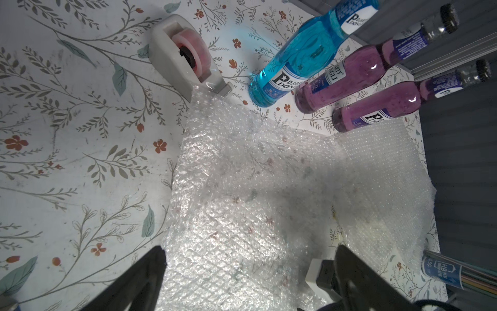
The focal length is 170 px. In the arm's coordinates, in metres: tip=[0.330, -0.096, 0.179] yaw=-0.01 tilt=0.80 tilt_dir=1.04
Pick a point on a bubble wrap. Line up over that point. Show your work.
Bubble wrap: at (263, 178)
Going straight down, the gripper lands at: (194, 218)
Error right in the image ≈ 0.109 m
Error up in the image ≈ 0.054 m
Image right, in the arm's axes = (cos(yaw), sin(yaw)) = (cos(-0.01), sin(-0.01)) = (1.000, -0.010)
Image up, in the arm's axes = (-sin(yaw), cos(yaw)) = (0.010, 1.000)
Move = error right · image right + error up · image up = 0.109 · (1.000, -0.010) + 0.054 · (0.010, 1.000) = (0.110, 0.053) m
Goal = tip + move = (0.330, -0.096) + (0.110, 0.053) = (0.440, -0.043) m
Distance to move = √(0.110² + 0.053²) = 0.122 m
Lined up to begin with (within 0.02 m)? 0.122 ≥ 0.02, so no
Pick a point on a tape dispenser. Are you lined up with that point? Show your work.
Tape dispenser: at (180, 57)
Going straight down, the gripper lands at: (194, 218)
Error right in the image ≈ -0.037 m
Error up in the image ≈ 0.182 m
Image right, in the arm's axes = (cos(yaw), sin(yaw)) = (cos(-0.01), sin(-0.01)) = (1.000, -0.010)
Image up, in the arm's axes = (-sin(yaw), cos(yaw)) = (0.010, 1.000)
Move = error right · image right + error up · image up = -0.037 · (1.000, -0.010) + 0.182 · (0.010, 1.000) = (-0.035, 0.182) m
Goal = tip + move = (0.330, -0.096) + (-0.035, 0.182) = (0.295, 0.086) m
Distance to move = √((-0.035)² + 0.182²) = 0.185 m
Lined up (within 0.02 m)? 0.185 ≥ 0.02, so no
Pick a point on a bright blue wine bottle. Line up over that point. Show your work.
Bright blue wine bottle: at (308, 52)
Going straight down, the gripper lands at: (194, 218)
Error right in the image ≈ 0.092 m
Error up in the image ≈ 0.177 m
Image right, in the arm's axes = (cos(yaw), sin(yaw)) = (cos(-0.01), sin(-0.01)) = (1.000, -0.010)
Image up, in the arm's axes = (-sin(yaw), cos(yaw)) = (0.010, 1.000)
Move = error right · image right + error up · image up = 0.092 · (1.000, -0.010) + 0.177 · (0.010, 1.000) = (0.094, 0.176) m
Goal = tip + move = (0.330, -0.096) + (0.094, 0.176) = (0.424, 0.080) m
Distance to move = √(0.094² + 0.176²) = 0.200 m
Lined up to begin with (within 0.02 m)? 0.200 ≥ 0.02, so no
